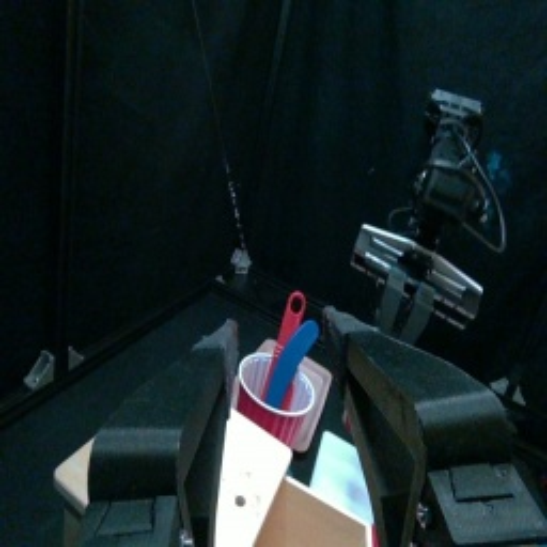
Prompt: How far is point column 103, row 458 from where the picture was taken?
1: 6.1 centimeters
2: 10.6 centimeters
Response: 1

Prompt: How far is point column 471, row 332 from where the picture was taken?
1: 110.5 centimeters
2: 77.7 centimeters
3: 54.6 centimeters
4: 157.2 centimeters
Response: 2

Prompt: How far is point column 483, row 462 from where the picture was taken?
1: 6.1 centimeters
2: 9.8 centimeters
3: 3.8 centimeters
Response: 1

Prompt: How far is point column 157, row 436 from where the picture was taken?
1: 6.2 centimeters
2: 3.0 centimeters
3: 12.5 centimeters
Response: 1

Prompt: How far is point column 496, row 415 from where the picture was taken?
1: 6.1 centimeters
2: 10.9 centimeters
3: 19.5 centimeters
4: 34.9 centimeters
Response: 1

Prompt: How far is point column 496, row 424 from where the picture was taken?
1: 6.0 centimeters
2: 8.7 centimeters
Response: 1

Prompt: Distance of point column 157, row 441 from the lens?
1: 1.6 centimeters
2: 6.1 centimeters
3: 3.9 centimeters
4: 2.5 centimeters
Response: 2

